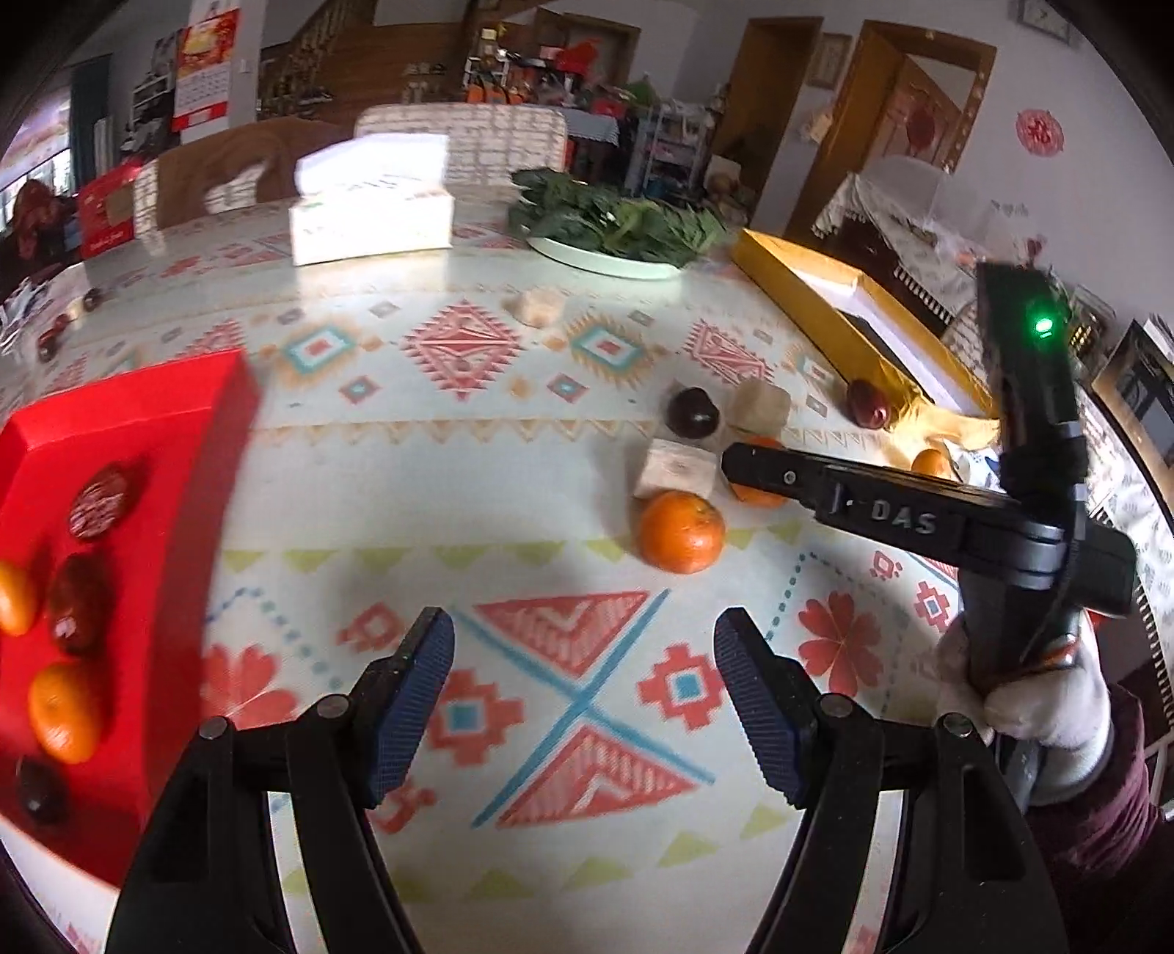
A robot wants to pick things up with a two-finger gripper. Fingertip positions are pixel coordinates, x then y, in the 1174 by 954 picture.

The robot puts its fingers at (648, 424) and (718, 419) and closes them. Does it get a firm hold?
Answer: Yes

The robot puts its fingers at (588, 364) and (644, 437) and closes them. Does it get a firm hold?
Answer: No

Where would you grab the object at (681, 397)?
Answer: [[646, 407], [729, 447]]

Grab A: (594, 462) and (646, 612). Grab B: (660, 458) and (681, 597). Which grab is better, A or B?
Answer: B

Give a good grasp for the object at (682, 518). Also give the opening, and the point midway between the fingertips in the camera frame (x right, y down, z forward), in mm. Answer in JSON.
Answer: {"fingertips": [[636, 456], [705, 596]], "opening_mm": 74, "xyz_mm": [35, 11, 189]}

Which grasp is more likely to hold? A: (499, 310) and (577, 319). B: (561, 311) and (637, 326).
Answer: A

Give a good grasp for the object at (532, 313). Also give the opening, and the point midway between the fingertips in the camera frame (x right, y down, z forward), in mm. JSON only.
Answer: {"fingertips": [[501, 310], [576, 319]], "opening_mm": 50, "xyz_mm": [-31, -119, 281]}

